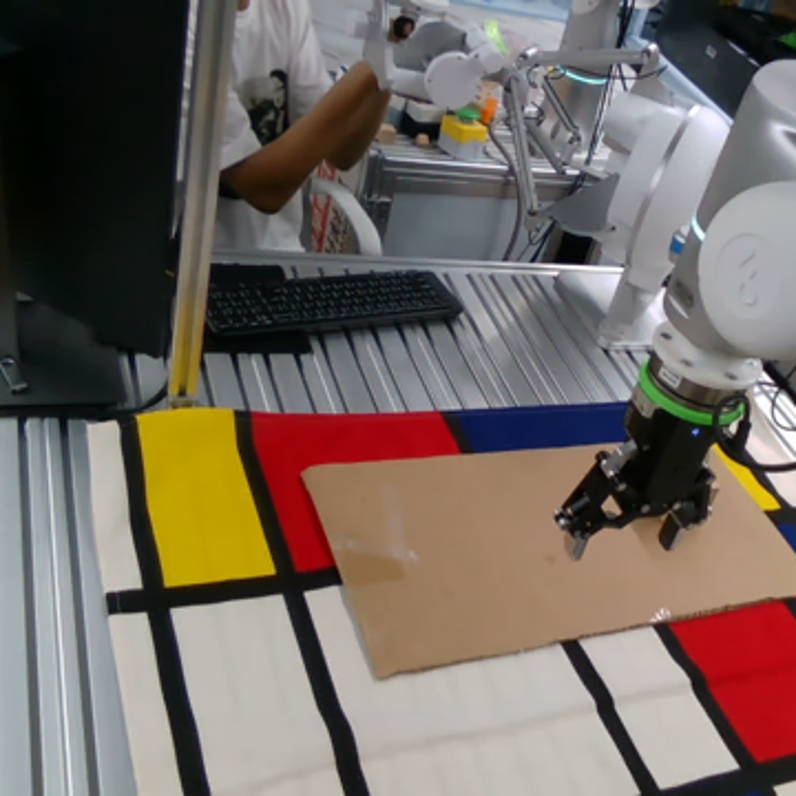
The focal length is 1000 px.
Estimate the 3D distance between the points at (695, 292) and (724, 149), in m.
0.103
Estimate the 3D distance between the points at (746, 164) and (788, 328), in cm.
17.9
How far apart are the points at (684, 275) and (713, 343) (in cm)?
5.5
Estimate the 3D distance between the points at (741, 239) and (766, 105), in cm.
15.1
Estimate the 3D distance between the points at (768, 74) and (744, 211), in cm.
15.3
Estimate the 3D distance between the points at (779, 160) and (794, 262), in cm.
14.5
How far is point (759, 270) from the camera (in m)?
0.542
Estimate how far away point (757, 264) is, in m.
0.543
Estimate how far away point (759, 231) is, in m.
0.539
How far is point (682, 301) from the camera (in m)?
0.741
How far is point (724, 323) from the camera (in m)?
0.571
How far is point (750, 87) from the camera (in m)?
0.670
